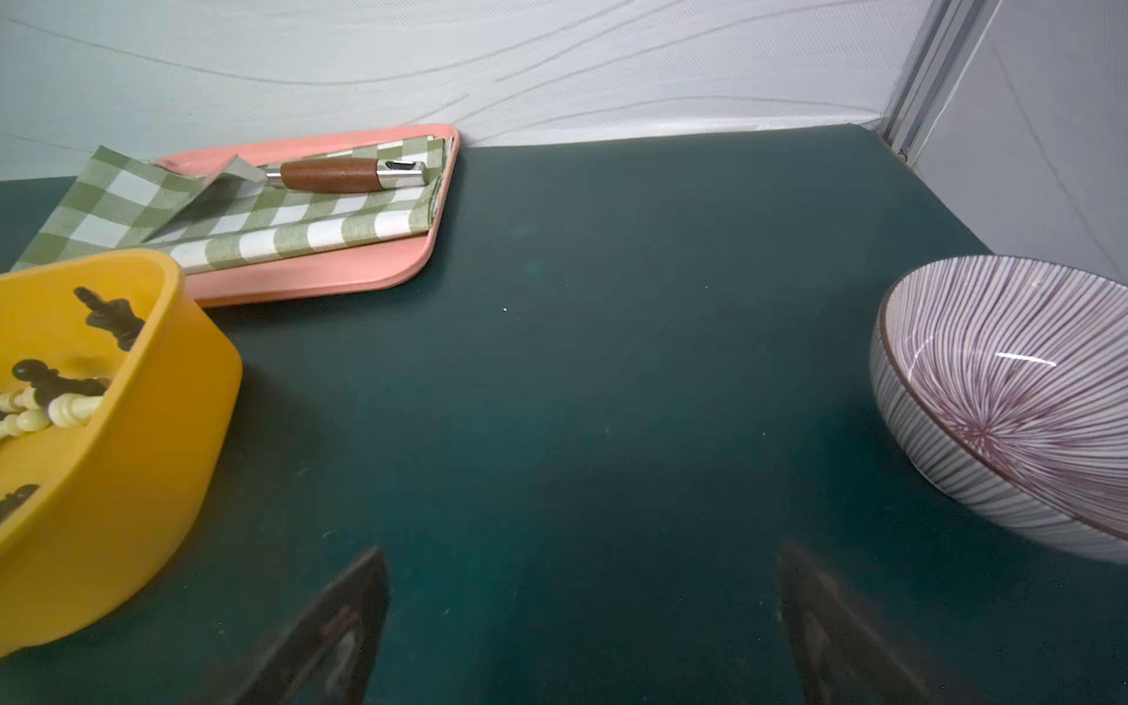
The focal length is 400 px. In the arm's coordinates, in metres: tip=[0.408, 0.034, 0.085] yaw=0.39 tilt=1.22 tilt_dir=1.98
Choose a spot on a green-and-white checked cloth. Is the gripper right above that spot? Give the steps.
Green-and-white checked cloth: at (257, 227)
Going straight down, the gripper lands at: (585, 635)
Offset right in the image: about -0.261 m
Offset up in the image: about 0.254 m
Image right, in the arm's axes = (cos(yaw), sin(yaw)) = (cos(0.39), sin(0.39)) = (0.925, 0.380)
Image up, in the arm's axes = (-sin(yaw), cos(yaw)) = (-0.380, 0.925)
Move = offset right * image right + offset up * image up = -0.261 * (0.925, 0.380) + 0.254 * (-0.380, 0.925) = (-0.338, 0.136) m
Goal = tip + move = (0.408, 0.034) + (-0.338, 0.136) = (0.070, 0.170) m
Distance to move = sqrt((-0.338)^2 + 0.136^2) = 0.364 m
Lined up (within 0.02 m)? 0.364 >= 0.02, so no
